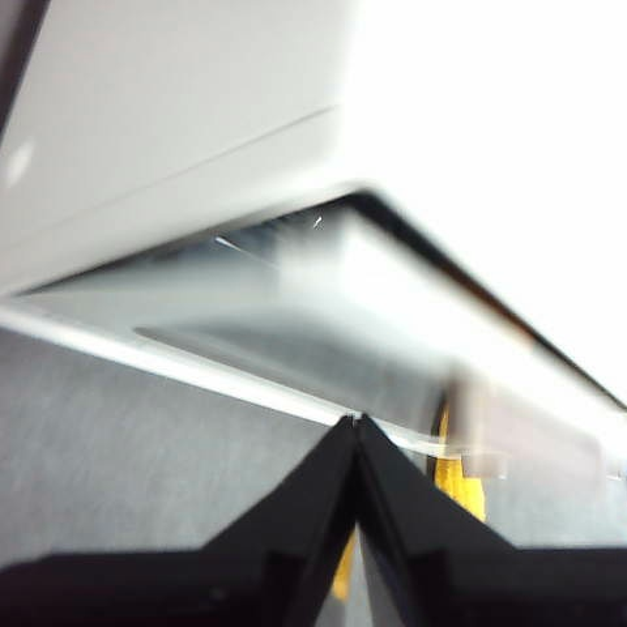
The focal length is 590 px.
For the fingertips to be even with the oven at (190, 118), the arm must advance 0.05 meters.
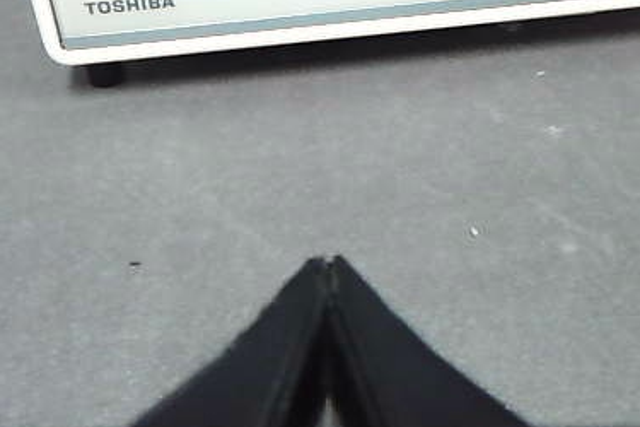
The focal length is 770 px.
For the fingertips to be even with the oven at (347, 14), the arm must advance 0.28 meters.
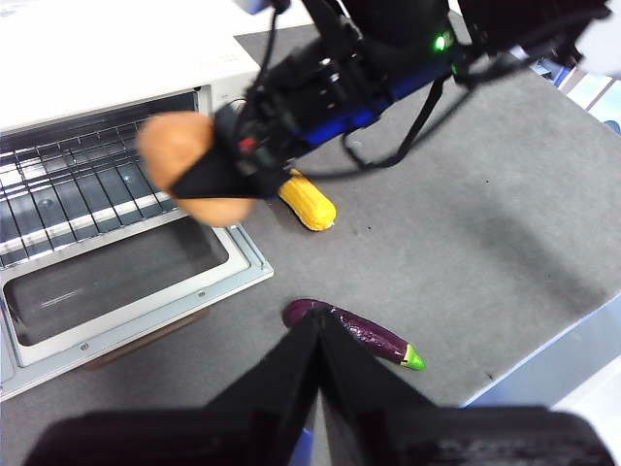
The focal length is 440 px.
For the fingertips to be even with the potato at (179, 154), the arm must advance 0.22 meters.
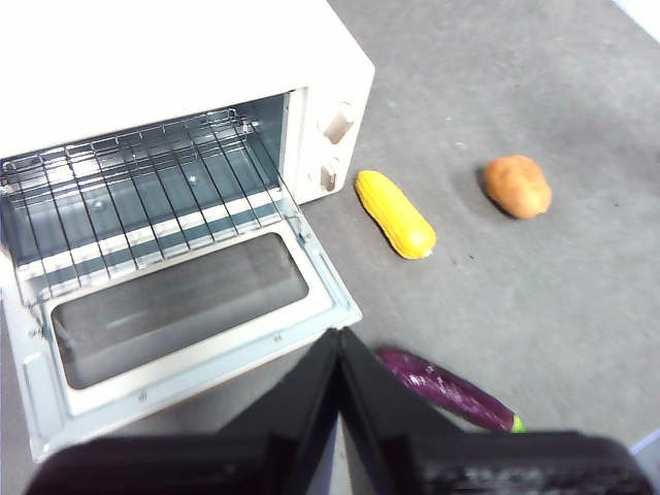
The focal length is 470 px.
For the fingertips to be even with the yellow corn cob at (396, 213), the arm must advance 0.41 meters.
